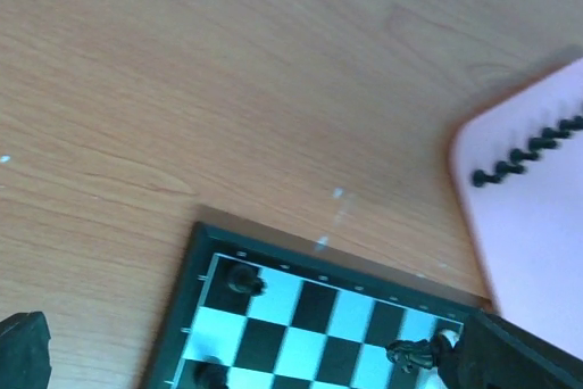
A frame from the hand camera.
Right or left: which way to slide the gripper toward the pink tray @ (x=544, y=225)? Right
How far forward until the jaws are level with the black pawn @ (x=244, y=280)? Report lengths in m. Approximately 0.149 m
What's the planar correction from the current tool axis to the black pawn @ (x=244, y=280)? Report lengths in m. Left 0.006 m, down 0.099 m
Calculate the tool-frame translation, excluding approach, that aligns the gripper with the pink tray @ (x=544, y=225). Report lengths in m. Right 0.275 m, down 0.143 m
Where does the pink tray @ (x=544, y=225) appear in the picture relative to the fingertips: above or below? Above
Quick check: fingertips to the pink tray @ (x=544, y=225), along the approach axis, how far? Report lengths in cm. Approximately 29.0 cm
